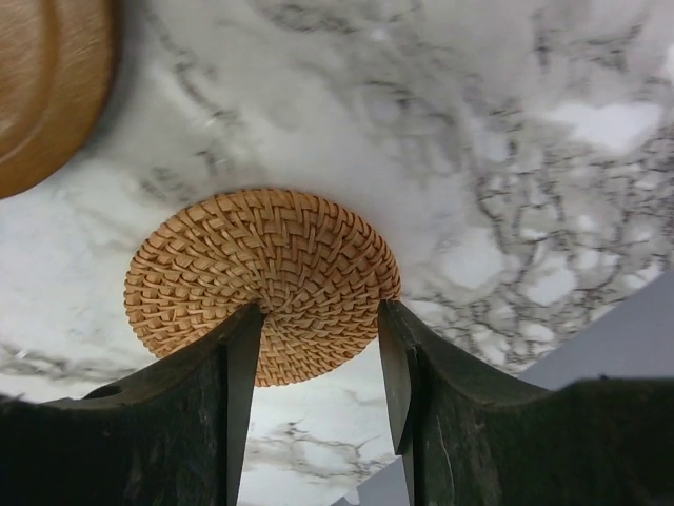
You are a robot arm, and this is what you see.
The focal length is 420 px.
how about the spot at (151, 436), is it farther than 1 inch from the camera
Answer yes or no.
Answer: Yes
Pick the farther one: the spot at (192, 309) or the spot at (436, 440).
Answer: the spot at (192, 309)
Distance between the spot at (192, 309) and the spot at (57, 351) please
Answer: It's about 2.4 inches.
From where this photo was taken, how far away is the spot at (442, 453)?
Answer: 2.6 inches or so.
distance camera the spot at (57, 351)
Answer: Approximately 6.3 inches.
